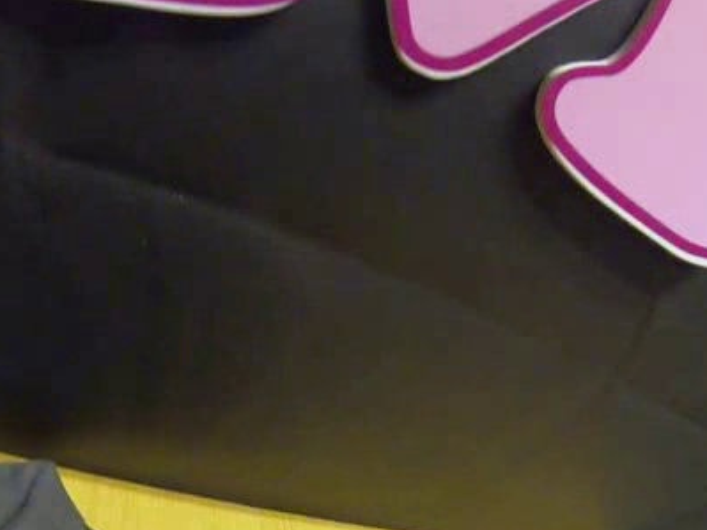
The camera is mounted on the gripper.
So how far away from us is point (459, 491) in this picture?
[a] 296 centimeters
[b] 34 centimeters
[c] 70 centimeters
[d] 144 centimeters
[b] 34 centimeters
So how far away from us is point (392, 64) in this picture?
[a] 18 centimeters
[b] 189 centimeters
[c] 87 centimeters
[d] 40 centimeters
[a] 18 centimeters
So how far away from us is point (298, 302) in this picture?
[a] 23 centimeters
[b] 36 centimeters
[a] 23 centimeters
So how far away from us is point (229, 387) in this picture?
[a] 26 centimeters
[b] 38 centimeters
[a] 26 centimeters
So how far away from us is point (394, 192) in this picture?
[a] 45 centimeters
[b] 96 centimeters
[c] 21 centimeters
[c] 21 centimeters
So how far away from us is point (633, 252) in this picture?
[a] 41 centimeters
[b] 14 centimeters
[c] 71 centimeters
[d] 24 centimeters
[d] 24 centimeters
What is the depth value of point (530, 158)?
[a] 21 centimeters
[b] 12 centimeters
[a] 21 centimeters
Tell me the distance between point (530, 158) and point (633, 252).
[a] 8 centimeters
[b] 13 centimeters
[a] 8 centimeters
